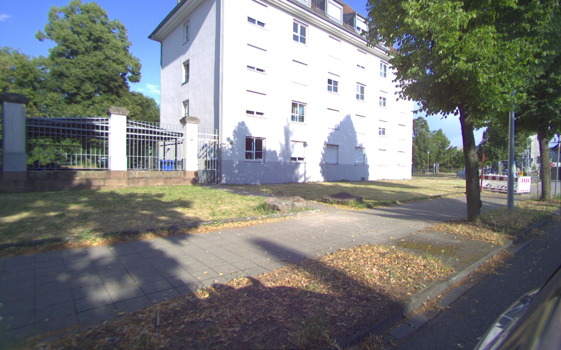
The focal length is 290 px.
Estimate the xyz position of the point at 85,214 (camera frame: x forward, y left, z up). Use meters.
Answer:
(6.91, 4.55, -0.99)

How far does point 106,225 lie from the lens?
5.97 meters

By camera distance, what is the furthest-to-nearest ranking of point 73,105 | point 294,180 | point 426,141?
1. point 426,141
2. point 73,105
3. point 294,180

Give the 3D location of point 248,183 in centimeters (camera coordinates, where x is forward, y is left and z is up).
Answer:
(1755, 171, -69)

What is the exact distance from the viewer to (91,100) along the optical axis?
27.1 m

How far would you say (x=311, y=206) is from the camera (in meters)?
9.49

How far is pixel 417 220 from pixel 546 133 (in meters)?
11.0

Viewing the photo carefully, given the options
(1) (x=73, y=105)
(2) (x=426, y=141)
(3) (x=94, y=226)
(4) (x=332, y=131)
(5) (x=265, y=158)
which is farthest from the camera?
(2) (x=426, y=141)

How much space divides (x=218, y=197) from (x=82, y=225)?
201 inches

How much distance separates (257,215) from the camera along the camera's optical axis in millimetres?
7014

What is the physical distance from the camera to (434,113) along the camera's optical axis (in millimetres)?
8816

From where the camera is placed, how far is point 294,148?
20335mm

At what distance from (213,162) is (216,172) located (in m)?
0.62

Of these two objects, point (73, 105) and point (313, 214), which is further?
point (73, 105)

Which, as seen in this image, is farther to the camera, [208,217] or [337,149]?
[337,149]

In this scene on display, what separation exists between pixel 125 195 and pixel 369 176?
20899mm

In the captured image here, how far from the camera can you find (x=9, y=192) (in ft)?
34.9

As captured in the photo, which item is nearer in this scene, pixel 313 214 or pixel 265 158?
pixel 313 214

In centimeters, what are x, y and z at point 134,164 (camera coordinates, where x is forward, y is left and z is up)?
(1567, 770, 38)

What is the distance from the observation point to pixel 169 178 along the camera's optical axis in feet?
47.7

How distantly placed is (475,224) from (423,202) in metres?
4.39

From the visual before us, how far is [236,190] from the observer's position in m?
13.2

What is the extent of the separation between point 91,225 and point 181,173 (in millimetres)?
9230
